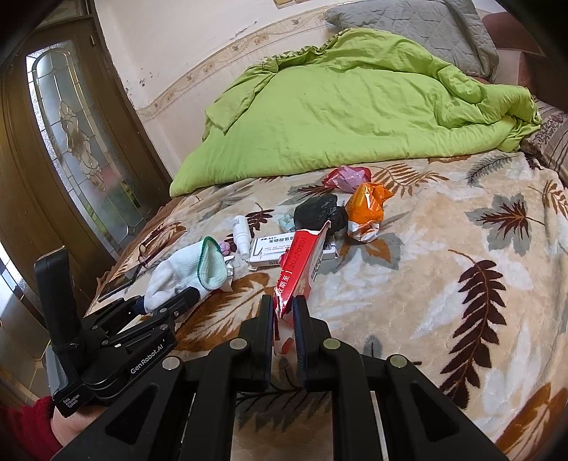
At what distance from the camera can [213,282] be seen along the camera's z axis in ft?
0.687

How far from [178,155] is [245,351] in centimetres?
135.9

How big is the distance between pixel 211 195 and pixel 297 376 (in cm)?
57.0

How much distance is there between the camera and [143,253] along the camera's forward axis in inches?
20.00

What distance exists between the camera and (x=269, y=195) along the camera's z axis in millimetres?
487

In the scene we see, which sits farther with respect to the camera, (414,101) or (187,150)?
(187,150)

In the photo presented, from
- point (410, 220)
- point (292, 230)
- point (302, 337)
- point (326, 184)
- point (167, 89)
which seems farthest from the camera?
point (167, 89)

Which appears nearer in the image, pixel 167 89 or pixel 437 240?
pixel 437 240

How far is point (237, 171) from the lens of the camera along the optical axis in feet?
1.982

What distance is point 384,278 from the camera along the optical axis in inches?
8.18

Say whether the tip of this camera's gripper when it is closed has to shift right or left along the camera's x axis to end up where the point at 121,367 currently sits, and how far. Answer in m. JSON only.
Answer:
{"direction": "left", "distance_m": 0.102}

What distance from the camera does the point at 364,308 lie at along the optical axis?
0.190m

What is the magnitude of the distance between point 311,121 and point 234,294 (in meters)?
0.496

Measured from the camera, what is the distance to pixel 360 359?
6.7 cm

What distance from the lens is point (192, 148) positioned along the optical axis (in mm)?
1085

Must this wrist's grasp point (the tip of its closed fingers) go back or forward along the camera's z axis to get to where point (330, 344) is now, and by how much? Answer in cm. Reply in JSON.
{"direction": "back", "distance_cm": 5.3}

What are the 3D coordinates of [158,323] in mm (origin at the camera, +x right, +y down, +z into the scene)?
(-98, 63, 147)

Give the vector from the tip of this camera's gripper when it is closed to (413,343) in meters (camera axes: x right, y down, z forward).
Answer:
(0.108, 0.044, 0.012)

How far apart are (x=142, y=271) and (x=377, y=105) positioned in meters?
0.727

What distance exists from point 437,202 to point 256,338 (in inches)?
11.95

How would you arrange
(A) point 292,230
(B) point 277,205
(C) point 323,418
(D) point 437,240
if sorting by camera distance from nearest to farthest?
(C) point 323,418 → (D) point 437,240 → (A) point 292,230 → (B) point 277,205

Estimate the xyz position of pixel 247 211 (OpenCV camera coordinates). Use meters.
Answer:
(-0.068, -0.070, 0.443)

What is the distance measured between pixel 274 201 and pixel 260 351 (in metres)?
0.399

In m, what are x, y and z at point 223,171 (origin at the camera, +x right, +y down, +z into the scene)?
(-0.174, -0.227, 0.622)

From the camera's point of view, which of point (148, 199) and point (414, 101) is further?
point (148, 199)

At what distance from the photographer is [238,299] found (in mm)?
263

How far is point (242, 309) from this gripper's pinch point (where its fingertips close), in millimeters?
133
